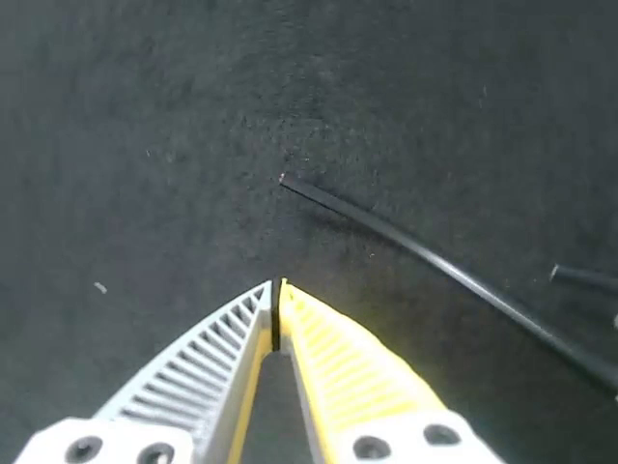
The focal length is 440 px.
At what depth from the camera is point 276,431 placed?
15.3cm

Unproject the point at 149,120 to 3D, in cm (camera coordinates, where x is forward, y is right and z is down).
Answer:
(21.0, -7.1, -5.1)

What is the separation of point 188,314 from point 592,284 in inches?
5.72

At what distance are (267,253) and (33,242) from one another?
112mm

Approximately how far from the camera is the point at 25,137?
223mm

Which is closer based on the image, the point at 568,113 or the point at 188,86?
the point at 568,113

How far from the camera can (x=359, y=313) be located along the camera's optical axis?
160 millimetres

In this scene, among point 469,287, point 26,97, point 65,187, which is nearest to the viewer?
point 469,287

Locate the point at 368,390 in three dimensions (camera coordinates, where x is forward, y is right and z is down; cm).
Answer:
(8.9, 1.4, 3.3)

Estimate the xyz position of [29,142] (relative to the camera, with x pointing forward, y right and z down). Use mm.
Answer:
(222, -135, -42)

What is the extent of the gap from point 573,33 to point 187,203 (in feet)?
0.578

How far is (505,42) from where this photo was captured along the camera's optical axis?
0.186 m

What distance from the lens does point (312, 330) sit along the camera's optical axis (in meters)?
0.110

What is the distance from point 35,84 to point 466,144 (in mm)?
219

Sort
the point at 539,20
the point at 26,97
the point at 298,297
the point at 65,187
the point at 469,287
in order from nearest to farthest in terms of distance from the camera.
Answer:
the point at 298,297, the point at 469,287, the point at 539,20, the point at 65,187, the point at 26,97

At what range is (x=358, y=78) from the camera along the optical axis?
0.194 meters

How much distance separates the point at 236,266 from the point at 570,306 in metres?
0.120

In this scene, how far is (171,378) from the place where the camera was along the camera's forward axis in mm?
90

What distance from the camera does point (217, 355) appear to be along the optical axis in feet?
0.319

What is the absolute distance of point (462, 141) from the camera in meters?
0.175

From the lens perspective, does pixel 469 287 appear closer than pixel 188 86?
Yes

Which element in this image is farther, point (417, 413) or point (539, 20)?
point (539, 20)

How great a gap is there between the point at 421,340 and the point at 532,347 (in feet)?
0.115
